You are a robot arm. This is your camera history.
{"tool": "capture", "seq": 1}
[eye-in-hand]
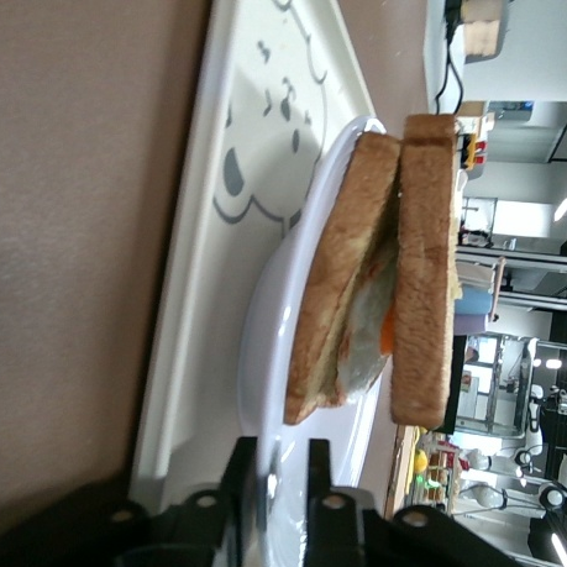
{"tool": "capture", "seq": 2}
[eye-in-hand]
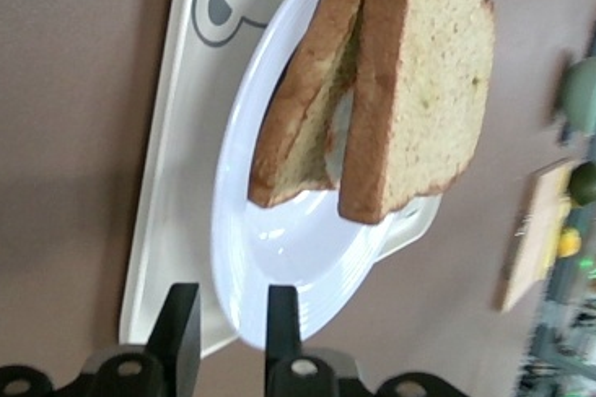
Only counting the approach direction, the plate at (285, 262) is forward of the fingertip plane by 7.0in.
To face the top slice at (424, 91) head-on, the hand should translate 3.1in right and 2.3in up.
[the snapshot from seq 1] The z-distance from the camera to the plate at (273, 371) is 5.8in.
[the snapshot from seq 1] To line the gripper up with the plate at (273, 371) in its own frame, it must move 1.7in up.
